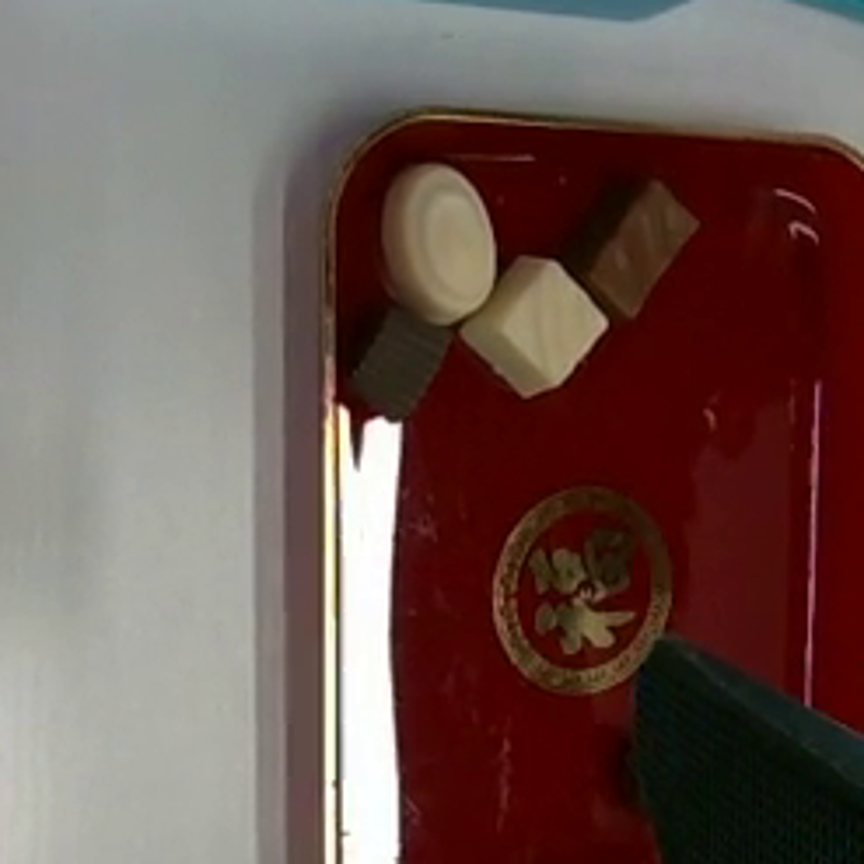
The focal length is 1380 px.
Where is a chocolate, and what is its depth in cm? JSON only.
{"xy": [634, 236], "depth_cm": 34.2}
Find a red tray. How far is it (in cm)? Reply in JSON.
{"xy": [711, 449], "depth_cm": 37.3}
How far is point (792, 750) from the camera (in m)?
0.110
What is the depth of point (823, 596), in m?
0.385
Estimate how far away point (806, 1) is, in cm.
37.3
